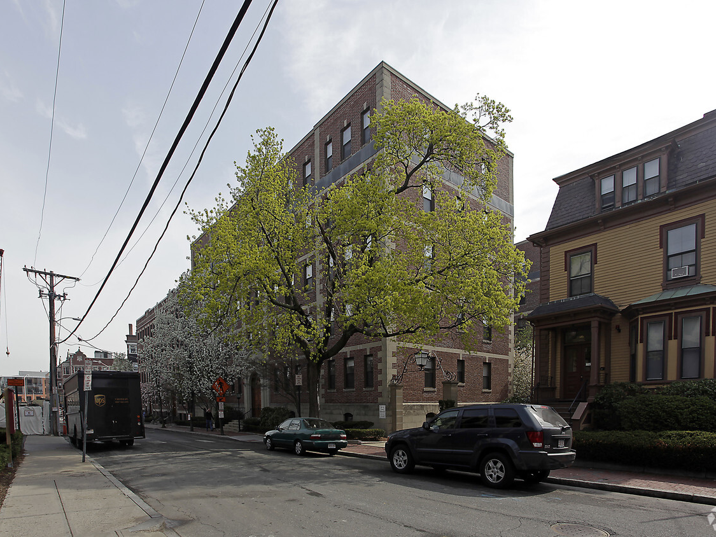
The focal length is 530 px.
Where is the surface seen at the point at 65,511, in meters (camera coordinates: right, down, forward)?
(-4.93, 4.09, 8.89)

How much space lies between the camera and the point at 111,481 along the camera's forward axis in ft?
39.9

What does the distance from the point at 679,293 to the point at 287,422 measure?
14.1 metres

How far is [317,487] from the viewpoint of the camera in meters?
11.2

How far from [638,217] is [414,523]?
49.8 ft

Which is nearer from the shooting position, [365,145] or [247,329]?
[247,329]

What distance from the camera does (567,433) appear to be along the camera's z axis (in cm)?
1123

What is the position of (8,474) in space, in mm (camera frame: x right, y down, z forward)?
(-8820, 5211, 13321)

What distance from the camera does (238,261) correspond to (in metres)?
19.5

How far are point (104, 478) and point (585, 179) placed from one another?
19.6 metres

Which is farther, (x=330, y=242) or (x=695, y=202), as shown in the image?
(x=330, y=242)

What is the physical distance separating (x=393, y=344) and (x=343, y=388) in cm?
486

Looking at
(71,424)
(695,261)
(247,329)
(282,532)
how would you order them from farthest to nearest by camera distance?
(71,424)
(247,329)
(695,261)
(282,532)

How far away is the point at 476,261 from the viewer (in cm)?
1829

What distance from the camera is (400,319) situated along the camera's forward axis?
21.3 m

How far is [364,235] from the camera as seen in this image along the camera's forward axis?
19.2m

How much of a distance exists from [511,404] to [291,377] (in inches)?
843

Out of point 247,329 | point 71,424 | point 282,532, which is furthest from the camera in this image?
point 71,424

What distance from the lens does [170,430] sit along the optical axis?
4074cm

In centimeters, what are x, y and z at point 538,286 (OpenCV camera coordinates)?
(1584, 159, 4617)

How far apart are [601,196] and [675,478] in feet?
37.5

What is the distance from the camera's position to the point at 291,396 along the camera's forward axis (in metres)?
29.6

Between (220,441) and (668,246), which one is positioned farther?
(220,441)
